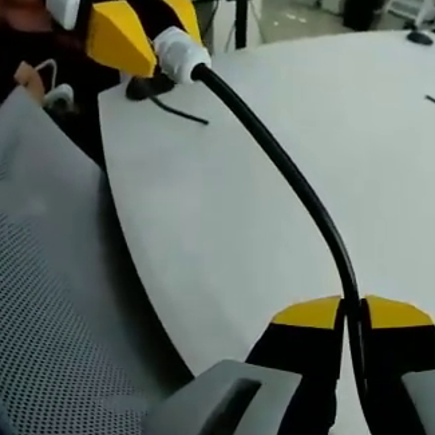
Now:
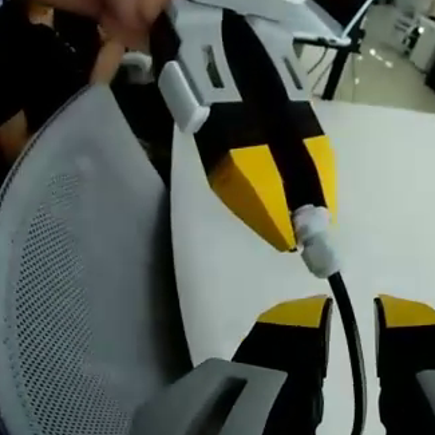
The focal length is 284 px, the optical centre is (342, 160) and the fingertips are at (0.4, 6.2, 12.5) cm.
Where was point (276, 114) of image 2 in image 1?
out of view
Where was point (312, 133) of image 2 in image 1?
out of view
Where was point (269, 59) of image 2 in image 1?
out of view
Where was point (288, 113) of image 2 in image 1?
out of view
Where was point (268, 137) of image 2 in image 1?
out of view
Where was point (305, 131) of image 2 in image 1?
out of view
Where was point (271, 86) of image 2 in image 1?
out of view
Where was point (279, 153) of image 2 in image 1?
[135, 3]
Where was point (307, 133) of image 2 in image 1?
out of view
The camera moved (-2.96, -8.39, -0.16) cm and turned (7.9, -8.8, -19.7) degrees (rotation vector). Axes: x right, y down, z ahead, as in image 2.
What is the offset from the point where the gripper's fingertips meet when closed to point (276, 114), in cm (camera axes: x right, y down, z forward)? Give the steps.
Match in image 1: out of view, so can't triangulate
Estimated depth ≈ 13.5 cm
Right of the camera = (x − centre x) × depth ÷ focal length = (276 − 342) × 13.5 ÷ 284 = -3.1 cm
Down from the camera = (y − centre y) × depth ÷ focal length = (114 − 160) × 13.5 ÷ 284 = -2.2 cm
From the fingertips = (right, down, depth) − fingertips = (-3.1, -2.2, 13.5) − (0.4, 6.2, 12.5) = (-3.5, -8.4, 1.0) cm
If I closed now, would that point be between the fingertips? no
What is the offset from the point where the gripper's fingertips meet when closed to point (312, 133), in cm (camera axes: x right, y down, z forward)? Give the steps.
Match in image 1: out of view, so can't triangulate
Estimated depth ≈ 14.1 cm
Right of the camera = (x − centre x) × depth ÷ focal length = (312 − 342) × 14.1 ÷ 284 = -1.5 cm
Down from the camera = (y − centre y) × depth ÷ focal length = (133 − 160) × 14.1 ÷ 284 = -1.3 cm
From the fingertips = (right, down, depth) − fingertips = (-1.5, -1.3, 14.1) − (0.4, 6.2, 12.5) = (-1.9, -7.5, 1.6) cm
If I closed now, would that point be between the fingertips? no
